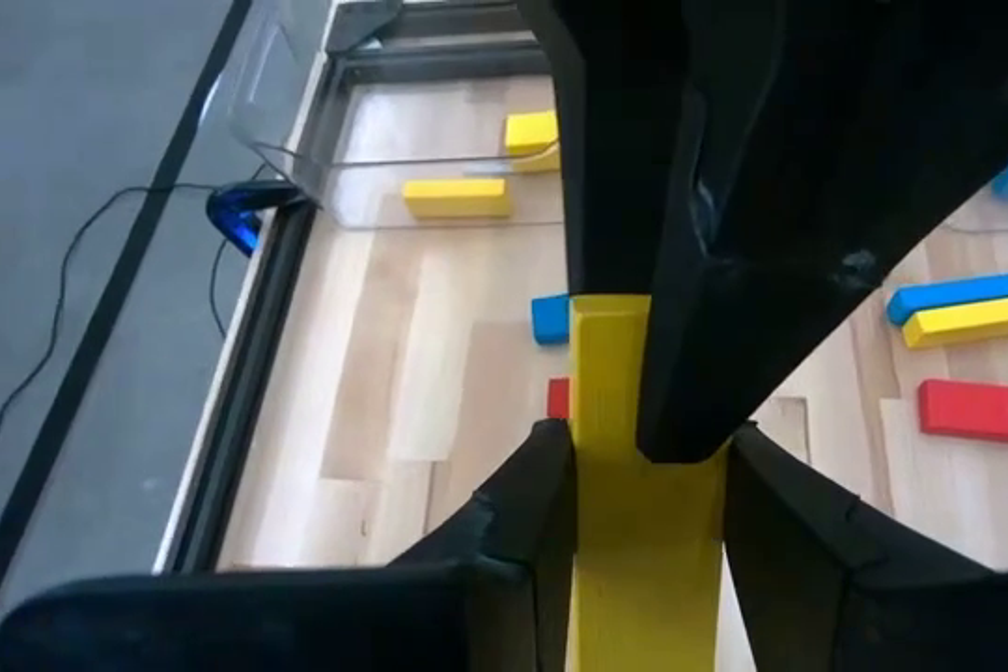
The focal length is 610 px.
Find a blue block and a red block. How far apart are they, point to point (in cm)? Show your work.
Blue block: at (917, 297), depth ≈ 36.7 cm
Red block: at (984, 411), depth ≈ 34.5 cm
Offset across the image ≈ 7.3 cm
Depth offset = 36.7 − 34.5 = 2.2 cm
Total distance = √(offset across the image² + depth offset²) = √(7.3² + 2.2²) = 7.6 cm
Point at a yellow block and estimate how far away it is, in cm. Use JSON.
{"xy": [979, 320], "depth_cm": 35.7}
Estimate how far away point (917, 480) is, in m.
0.348
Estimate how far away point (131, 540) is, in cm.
126.5
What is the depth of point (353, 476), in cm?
38.3
